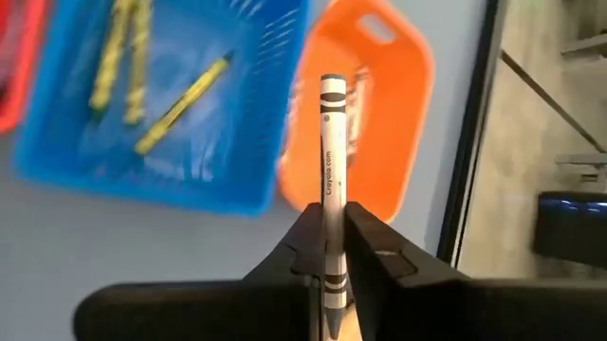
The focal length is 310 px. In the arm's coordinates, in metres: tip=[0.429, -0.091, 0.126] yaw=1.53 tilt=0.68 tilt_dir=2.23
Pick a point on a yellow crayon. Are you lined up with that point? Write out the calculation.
Yellow crayon: pixel (199, 88)
Where the gripper would land if it went straight down: (254, 211)
Error right in the picture ≈ -0.021 m
Error up in the picture ≈ 0.076 m
Picture right, in the arm's axes = (cos(yaw), sin(yaw)) = (cos(1.53), sin(1.53)) = (0.041, 0.999)
Picture up, in the arm's axes = (-sin(yaw), cos(yaw)) = (-0.999, 0.041)
Move = error right × picture right + error up × picture up = -0.021 × (0.041, 0.999) + 0.076 × (-0.999, 0.041) = (-0.077, -0.018) m
New position = tip + move = (0.429, -0.091) + (-0.077, -0.018) = (0.352, -0.109) m
Length of the move = √((-0.077)² + (-0.018)²) = 0.079 m
Lined up (within 0.02 m)? 0.079 ≥ 0.02, so no
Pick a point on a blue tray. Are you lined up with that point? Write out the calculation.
Blue tray: pixel (205, 170)
Where the gripper would land if it went straight down: (254, 211)
Error right in the picture ≈ -0.014 m
Error up in the picture ≈ 0.023 m
Picture right, in the arm's axes = (cos(yaw), sin(yaw)) = (cos(1.53), sin(1.53)) = (0.041, 0.999)
Picture up, in the arm's axes = (-sin(yaw), cos(yaw)) = (-0.999, 0.041)
Move = error right × picture right + error up × picture up = -0.014 × (0.041, 0.999) + 0.023 × (-0.999, 0.041) = (-0.024, -0.013) m
New position = tip + move = (0.429, -0.091) + (-0.024, -0.013) = (0.405, -0.104) m
Length of the move = √((-0.024)² + (-0.013)²) = 0.027 m
Lined up (within 0.02 m)? 0.027 ≥ 0.02, so no
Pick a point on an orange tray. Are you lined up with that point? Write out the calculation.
Orange tray: pixel (346, 47)
Where the gripper would land if it went straight down: (254, 211)
Error right in the picture ≈ 0.100 m
Error up in the picture ≈ 0.132 m
Picture right, in the arm's axes = (cos(yaw), sin(yaw)) = (cos(1.53), sin(1.53)) = (0.041, 0.999)
Picture up, in the arm's axes = (-sin(yaw), cos(yaw)) = (-0.999, 0.041)
Move = error right × picture right + error up × picture up = 0.100 × (0.041, 0.999) + 0.132 × (-0.999, 0.041) = (-0.128, 0.105) m
New position = tip + move = (0.429, -0.091) + (-0.128, 0.105) = (0.301, 0.014) m
Length of the move = √((-0.128)² + 0.105²) = 0.166 m
Lined up (within 0.02 m)? 0.166 ≥ 0.02, so no
